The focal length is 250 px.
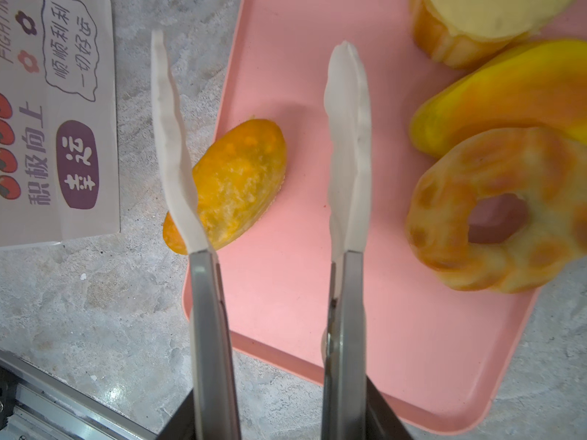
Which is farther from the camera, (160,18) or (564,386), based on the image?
(160,18)

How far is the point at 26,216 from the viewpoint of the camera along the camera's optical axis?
0.174m

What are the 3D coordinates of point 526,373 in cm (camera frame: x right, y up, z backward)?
(18.2, -11.3, -19.5)

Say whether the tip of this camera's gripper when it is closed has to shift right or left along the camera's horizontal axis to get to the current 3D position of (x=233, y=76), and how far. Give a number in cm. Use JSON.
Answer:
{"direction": "left", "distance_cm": 4.7}

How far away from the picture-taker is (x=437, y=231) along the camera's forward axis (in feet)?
0.556

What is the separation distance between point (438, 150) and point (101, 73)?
0.298 meters

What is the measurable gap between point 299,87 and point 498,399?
0.945ft

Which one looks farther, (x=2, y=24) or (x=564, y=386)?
(x=564, y=386)

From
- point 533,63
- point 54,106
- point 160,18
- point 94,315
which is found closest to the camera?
point 533,63

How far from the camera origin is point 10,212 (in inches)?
6.46

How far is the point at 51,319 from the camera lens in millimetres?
271

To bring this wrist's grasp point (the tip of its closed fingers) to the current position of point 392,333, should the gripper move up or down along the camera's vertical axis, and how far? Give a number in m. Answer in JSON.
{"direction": "down", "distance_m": 0.033}

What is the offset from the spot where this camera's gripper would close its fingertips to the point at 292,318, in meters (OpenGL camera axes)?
(0.004, -0.027, -0.129)

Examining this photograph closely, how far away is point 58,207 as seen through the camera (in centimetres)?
19.6

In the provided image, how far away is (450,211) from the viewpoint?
0.541 ft

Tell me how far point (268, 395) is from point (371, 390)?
0.625 ft

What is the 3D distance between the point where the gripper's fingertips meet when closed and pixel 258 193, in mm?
119

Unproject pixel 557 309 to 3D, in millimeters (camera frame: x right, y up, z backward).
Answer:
(198, -63, -191)

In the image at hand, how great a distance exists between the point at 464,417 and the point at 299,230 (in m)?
0.193

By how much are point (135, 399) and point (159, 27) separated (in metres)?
0.359

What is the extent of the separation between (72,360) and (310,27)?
1.341 ft

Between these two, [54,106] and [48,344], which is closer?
[54,106]

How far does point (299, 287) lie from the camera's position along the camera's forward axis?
218mm

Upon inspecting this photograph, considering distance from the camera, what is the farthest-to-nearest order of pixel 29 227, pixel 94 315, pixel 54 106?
pixel 94 315, pixel 54 106, pixel 29 227

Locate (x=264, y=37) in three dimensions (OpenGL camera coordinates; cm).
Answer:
(-2.5, 14.3, -21.9)

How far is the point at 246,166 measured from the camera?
0.174 m

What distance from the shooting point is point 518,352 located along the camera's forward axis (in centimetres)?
19.6
